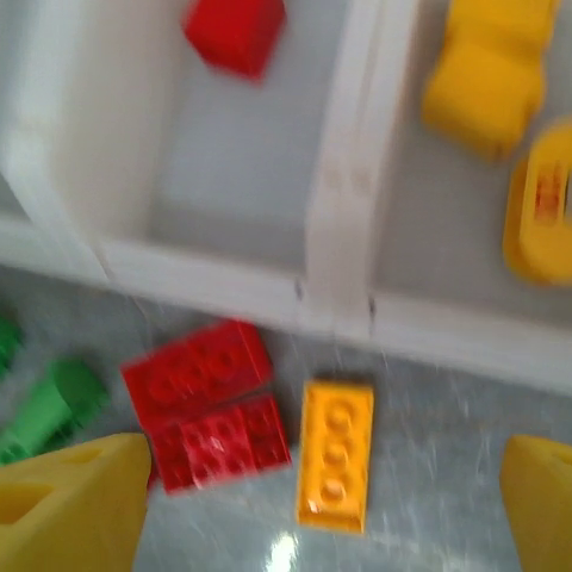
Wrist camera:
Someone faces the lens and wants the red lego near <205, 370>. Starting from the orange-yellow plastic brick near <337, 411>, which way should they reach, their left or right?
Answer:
right
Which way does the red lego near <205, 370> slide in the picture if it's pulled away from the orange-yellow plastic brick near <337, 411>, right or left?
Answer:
left
